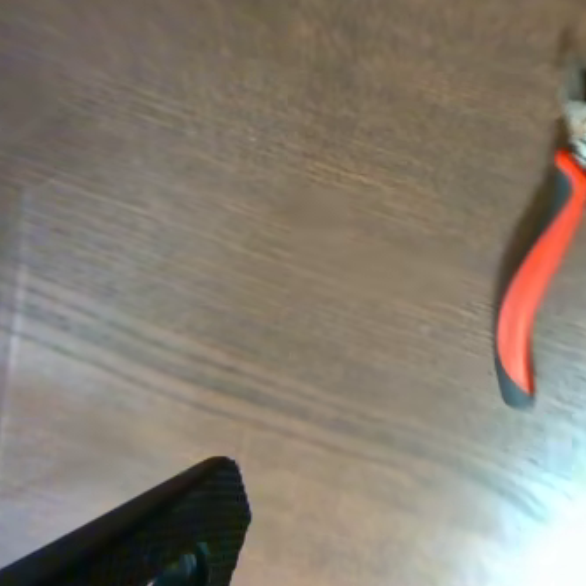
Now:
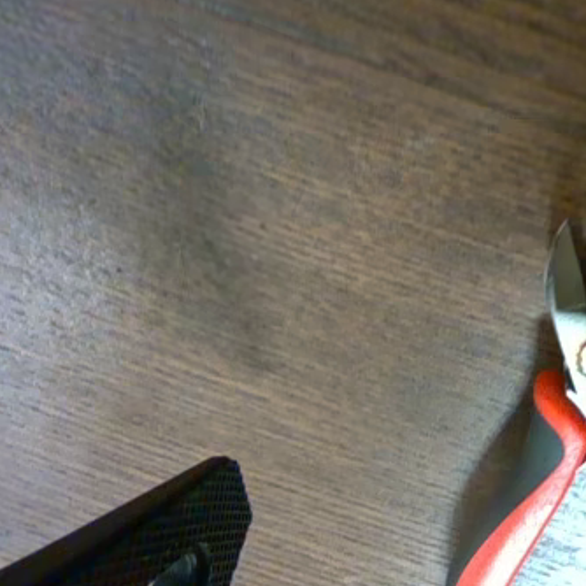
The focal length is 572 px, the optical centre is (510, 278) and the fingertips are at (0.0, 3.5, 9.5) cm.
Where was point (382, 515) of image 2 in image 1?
[450, 274]
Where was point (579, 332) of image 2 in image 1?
[581, 113]
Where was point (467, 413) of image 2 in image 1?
[510, 189]
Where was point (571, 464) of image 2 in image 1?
[578, 199]
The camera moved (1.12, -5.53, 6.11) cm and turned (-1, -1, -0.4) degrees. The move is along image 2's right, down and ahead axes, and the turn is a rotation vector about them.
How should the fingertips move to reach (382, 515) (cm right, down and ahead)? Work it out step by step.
Match in image 1: (450, 274)
Lens distortion: small
With the camera's turn undone = (450, 274) rotated by (1, 1, 0.4) degrees = (460, 264)
Parallax in y = 264 - 515 = -251 px
Pixels from centre = 264 - 278 = -14 px
Depth = (focal length · move down - pixels from centre · move ahead) / parallax = (572 · (-5.53) - (-14) · 6.11) / (-251) = (-3163.16 - (-85.54)) / (-251) = -3077.62 / (-251) = 12.3 cm
Right of the camera = (x - centre x) · depth / focal length = (382 - 510) · 12.3 / 572 = -2.8 cm
Down from the camera = (y - centre y) · depth / focal length = (515 - 278) · 12.3 / 572 = 5.1 cm
Offset = (right, down, depth) - fingertips = (-2.8, 5.1, 12.3) - (0.0, 3.5, 9.5) = (-2.8, 1.6, 2.8) cm
Between the fingers? no
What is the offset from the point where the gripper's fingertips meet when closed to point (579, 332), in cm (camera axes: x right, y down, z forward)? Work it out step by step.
Match in image 1: (581, 113)
Lens distortion: small
With the camera's turn undone = (581, 113) rotated by (1, 1, 0.4) degrees = (593, 102)
Parallax in y = 102 - 332 = -230 px
Pixels from centre = 102 - 278 = -176 px
Depth = (focal length · move down - pixels from centre · move ahead) / parallax = (572 · (-5.53) - (-176) · 6.11) / (-230) = (-3163.16 - (-1075.36)) / (-230) = -2087.8 / (-230) = 9.1 cm
Right of the camera = (x - centre x) · depth / focal length = (579 - 510) · 9.1 / 572 = 1.1 cm
Down from the camera = (y - centre y) · depth / focal length = (332 - 278) · 9.1 / 572 = 0.9 cm
Offset = (right, down, depth) - fingertips = (1.1, 0.9, 9.1) - (0.0, 3.5, 9.5) = (1.1, -2.6, -0.4) cm
Between the fingers? no
